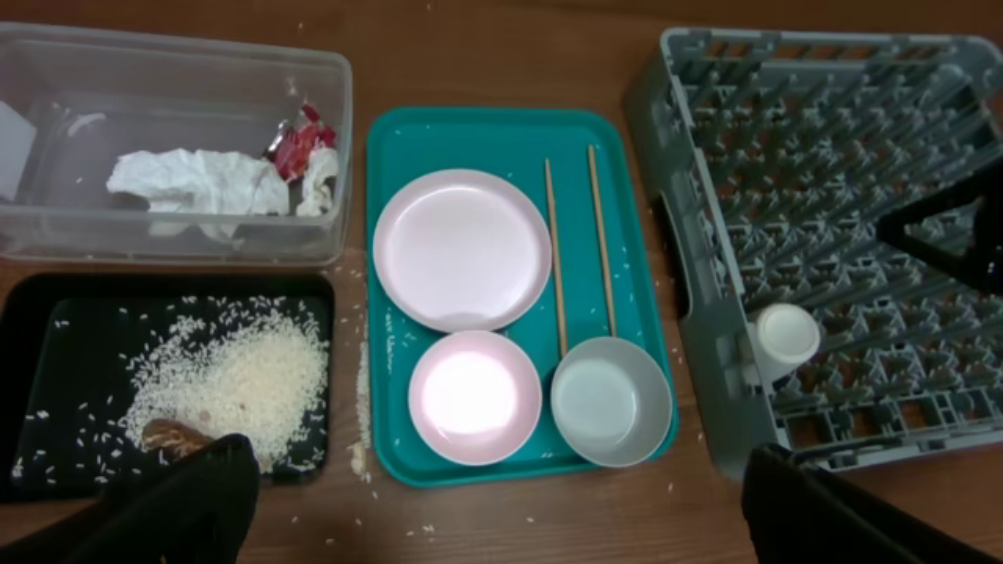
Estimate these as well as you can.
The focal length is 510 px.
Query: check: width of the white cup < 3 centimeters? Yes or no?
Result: no
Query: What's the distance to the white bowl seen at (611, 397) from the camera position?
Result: 52.1 centimeters from the camera.
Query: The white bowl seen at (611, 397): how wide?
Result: Around 11.9 centimeters, I'd say.
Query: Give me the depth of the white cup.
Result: 46.0 centimeters, roughly.
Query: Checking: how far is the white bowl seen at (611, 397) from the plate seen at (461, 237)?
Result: About 23.1 centimeters.
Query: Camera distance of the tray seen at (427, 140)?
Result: The tray seen at (427, 140) sits about 59.3 centimeters away.
